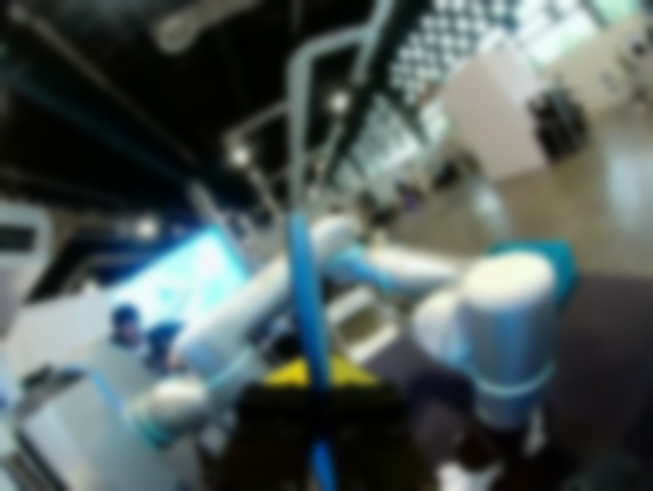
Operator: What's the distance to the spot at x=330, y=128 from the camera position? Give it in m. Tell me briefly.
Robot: The distance from the camera to the spot at x=330, y=128 is 7.63 m.
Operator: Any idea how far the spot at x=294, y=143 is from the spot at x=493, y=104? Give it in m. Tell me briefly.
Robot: The distance separating the spot at x=294, y=143 and the spot at x=493, y=104 is roughly 5.28 m.
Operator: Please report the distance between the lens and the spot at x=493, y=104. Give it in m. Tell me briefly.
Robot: In camera coordinates, the spot at x=493, y=104 has a depth of 3.99 m.
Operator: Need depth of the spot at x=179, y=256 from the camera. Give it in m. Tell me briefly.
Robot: The camera is separated from the spot at x=179, y=256 by 1.74 m.
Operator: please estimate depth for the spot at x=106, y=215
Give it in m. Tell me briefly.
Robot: In camera coordinates, the spot at x=106, y=215 has a depth of 4.31 m.
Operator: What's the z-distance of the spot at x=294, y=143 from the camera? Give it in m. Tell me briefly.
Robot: Along the camera's viewing axis, the spot at x=294, y=143 is 7.00 m out.
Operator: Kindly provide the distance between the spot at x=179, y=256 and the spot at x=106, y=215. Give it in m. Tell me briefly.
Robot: As the crow flies, the spot at x=179, y=256 to the spot at x=106, y=215 is 4.70 m.
